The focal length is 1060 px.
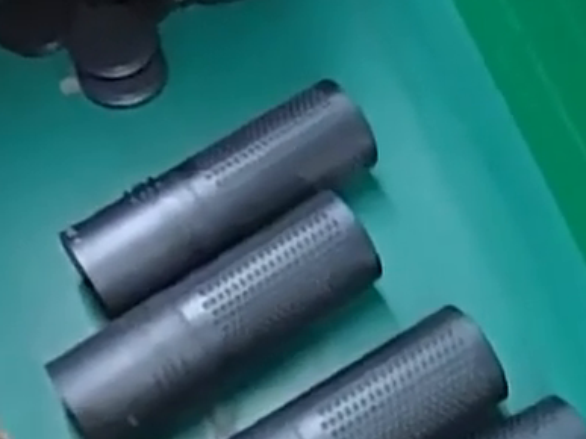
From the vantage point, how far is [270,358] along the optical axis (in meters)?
0.535

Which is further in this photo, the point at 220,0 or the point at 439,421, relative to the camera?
the point at 220,0

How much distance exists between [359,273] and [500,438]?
0.114 meters

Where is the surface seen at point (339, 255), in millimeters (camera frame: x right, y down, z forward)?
(23, 18, 526)

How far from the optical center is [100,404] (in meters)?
0.502

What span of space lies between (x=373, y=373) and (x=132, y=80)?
0.807 feet

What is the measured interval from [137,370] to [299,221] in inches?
4.14

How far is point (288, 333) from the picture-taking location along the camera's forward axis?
0.534 m

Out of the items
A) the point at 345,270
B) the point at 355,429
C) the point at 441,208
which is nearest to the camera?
the point at 355,429

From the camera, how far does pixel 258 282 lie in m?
0.513

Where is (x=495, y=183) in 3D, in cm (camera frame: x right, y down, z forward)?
(11.9, -2.1, 61.3)

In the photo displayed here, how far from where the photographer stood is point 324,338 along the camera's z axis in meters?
0.554

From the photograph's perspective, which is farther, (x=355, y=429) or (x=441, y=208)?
(x=441, y=208)

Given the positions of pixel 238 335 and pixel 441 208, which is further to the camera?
pixel 441 208

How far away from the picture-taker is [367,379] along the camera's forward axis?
48.2 cm

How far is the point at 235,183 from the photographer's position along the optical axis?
0.543 meters

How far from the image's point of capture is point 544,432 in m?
0.470

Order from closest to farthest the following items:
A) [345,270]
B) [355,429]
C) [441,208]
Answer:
[355,429], [345,270], [441,208]

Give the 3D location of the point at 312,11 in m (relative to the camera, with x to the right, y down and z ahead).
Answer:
(0.013, -0.128, 0.658)

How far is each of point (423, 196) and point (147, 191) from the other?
0.160 metres

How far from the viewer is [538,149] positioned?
630 millimetres

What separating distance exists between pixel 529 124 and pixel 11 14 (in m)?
0.318

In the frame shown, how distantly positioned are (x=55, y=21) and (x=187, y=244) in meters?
0.192
